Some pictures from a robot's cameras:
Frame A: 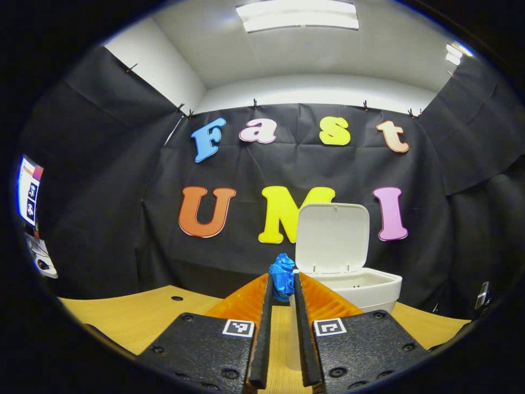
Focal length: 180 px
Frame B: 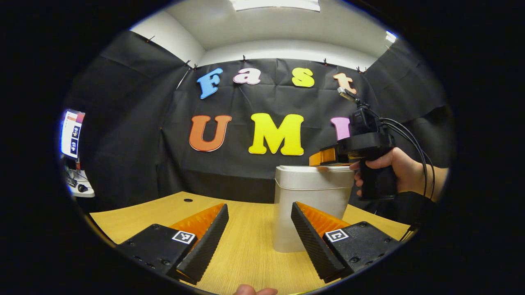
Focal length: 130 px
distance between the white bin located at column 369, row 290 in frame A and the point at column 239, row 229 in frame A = 0.685 m
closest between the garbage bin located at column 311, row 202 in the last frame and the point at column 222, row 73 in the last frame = the garbage bin located at column 311, row 202 in the last frame
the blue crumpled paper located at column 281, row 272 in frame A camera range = 0.142 m
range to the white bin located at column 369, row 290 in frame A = 0.194 m
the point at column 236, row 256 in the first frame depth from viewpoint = 0.764 m
